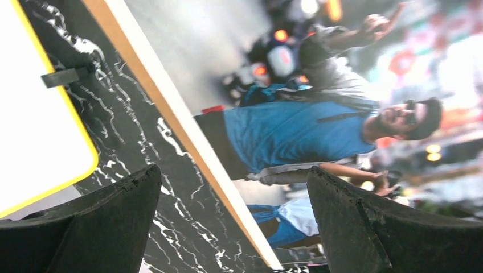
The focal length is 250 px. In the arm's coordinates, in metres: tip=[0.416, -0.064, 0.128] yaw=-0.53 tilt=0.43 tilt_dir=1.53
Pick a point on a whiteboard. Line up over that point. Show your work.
Whiteboard: pixel (49, 159)
Spot straight below the gripper: (257, 106)
Offset right in the picture ≈ -0.218 m
Offset up in the picture ≈ -0.061 m
Picture right, in the arm's axes = (cos(yaw), sin(yaw)) = (cos(-0.53), sin(-0.53)) = (0.863, -0.506)
Picture up, in the arm's axes = (-sin(yaw), cos(yaw)) = (0.506, 0.863)
Move = offset right × picture right + offset up × picture up = -0.218 × (0.863, -0.506) + (-0.061) × (0.506, 0.863) = (-0.219, 0.058) m
New position = tip + move = (0.416, -0.064) + (-0.219, 0.058) = (0.197, -0.006) m
Distance to move = √((-0.219)² + 0.058²) = 0.227 m
Lined up already (within 0.02 m)? 0.227 ≥ 0.02, so no
